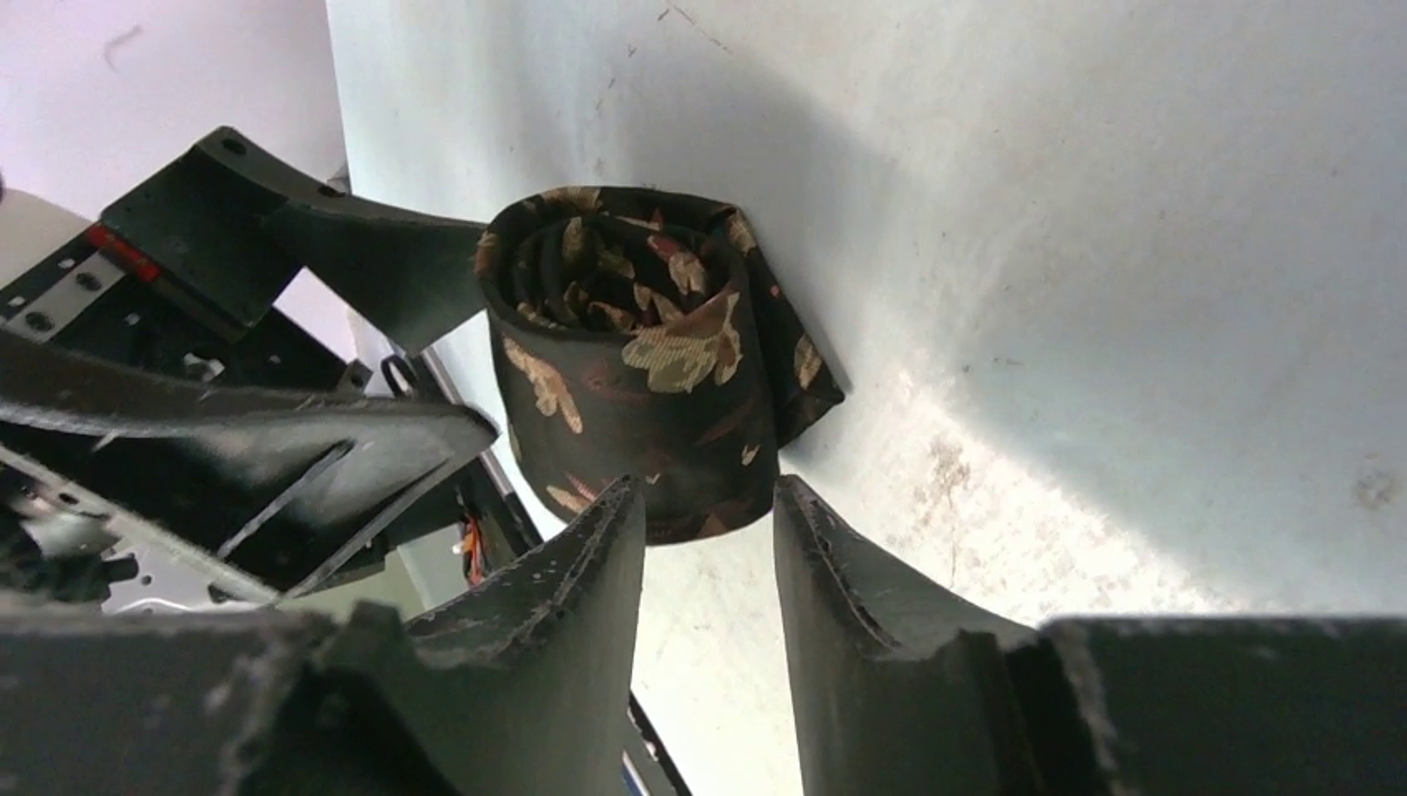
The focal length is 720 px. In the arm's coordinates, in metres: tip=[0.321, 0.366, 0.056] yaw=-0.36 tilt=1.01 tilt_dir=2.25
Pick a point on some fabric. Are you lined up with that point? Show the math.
Fabric: at (661, 368)
Where the gripper would land, going straight down: (861, 423)
Gap right in the picture ≈ -0.020 m
Gap up in the picture ≈ 0.019 m
Picture right, in the arm's axes = (cos(yaw), sin(yaw)) = (cos(-0.36), sin(-0.36)) = (0.936, -0.352)
Picture up, in the arm's axes = (-sin(yaw), cos(yaw)) = (0.352, 0.936)
Move = gap right * picture right + gap up * picture up = -0.020 * (0.936, -0.352) + 0.019 * (0.352, 0.936) = (-0.012, 0.025) m
Goal = tip + move = (0.321, 0.366) + (-0.012, 0.025) = (0.309, 0.391) m
Length of the move = sqrt((-0.012)^2 + 0.025^2) = 0.028 m
Lined up (within 0.02 m)? 0.028 >= 0.02, so no
